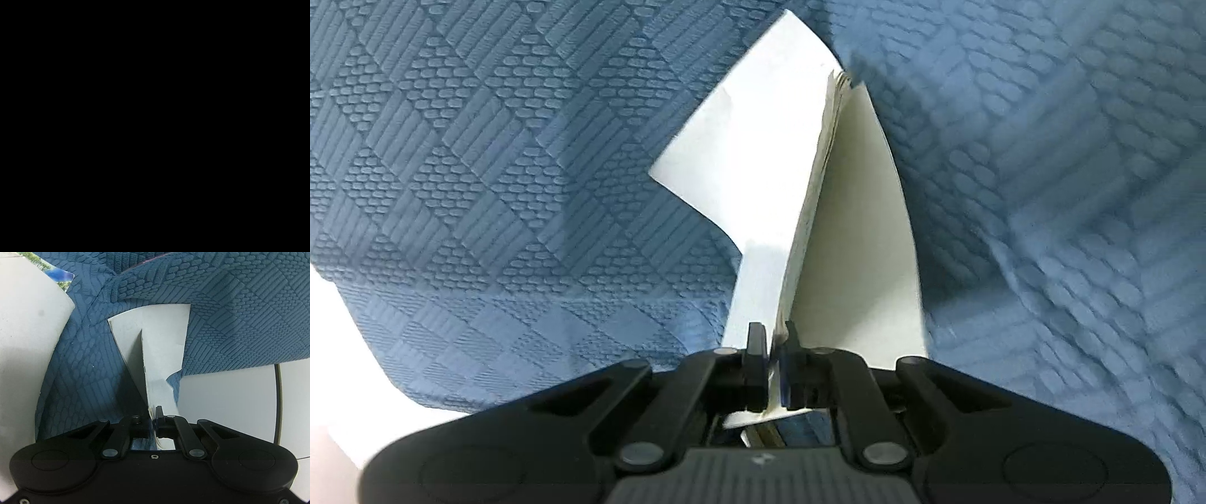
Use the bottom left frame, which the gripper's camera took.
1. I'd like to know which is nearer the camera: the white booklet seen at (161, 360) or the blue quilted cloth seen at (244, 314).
the blue quilted cloth
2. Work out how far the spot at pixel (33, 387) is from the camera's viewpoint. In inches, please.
approximately 3.2 inches
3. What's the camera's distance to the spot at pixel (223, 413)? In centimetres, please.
approximately 45.6 centimetres
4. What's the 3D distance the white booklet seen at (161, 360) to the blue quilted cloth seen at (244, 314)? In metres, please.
approximately 0.205 metres
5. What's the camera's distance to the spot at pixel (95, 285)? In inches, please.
approximately 6.6 inches
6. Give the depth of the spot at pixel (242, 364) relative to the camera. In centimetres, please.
approximately 37.2 centimetres
